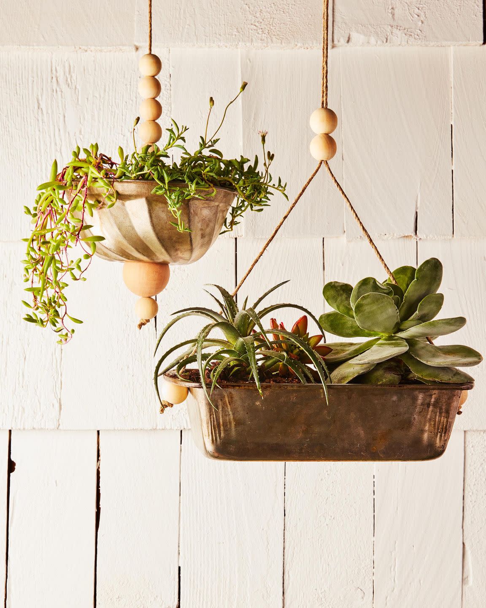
### Need the string of bananas plant at column 103, row 171's length. In cm, please.
About 23.7 cm.

